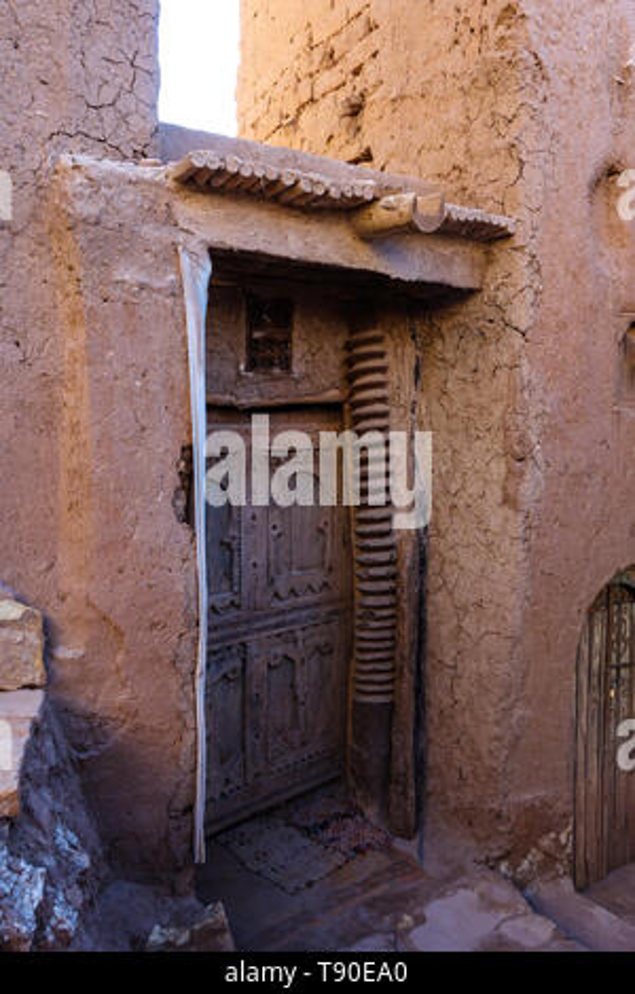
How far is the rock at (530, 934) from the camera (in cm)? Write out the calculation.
Opposite edges: (499, 933), (555, 932)
Physical size ≈ 24.2 cm
Size in the image = sqrt((555 - 499)^2 + (933 - 932)^2) = 56 px
Focal length ≈ 780 px
Distance = focal length * physical size / size in the image = 780 * 24.2 / 56 = 337.1 cm
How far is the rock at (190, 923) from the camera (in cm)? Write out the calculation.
Opposite edges: (145, 942), (234, 942)
Physical size ≈ 27.5 cm
Size in the image = 234 - 145 = 89 px
Distance = focal length * physical size / size in the image = 780 * 27.5 / 89 = 241.0 cm
